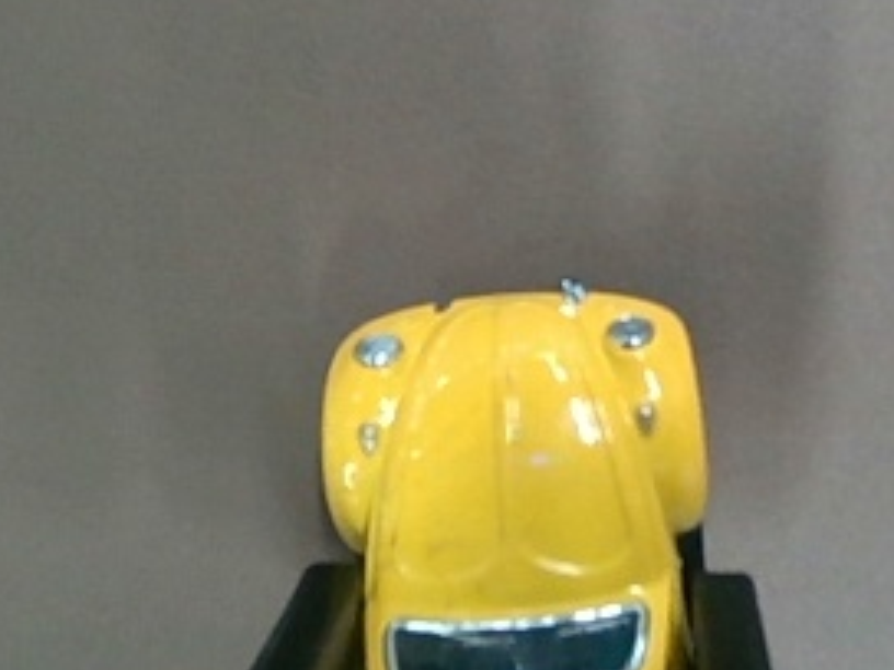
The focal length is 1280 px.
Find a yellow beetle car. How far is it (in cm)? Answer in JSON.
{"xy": [514, 438], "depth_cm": 14.5}
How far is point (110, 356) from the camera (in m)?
0.17
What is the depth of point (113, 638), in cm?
17.2
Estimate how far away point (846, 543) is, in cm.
17.6
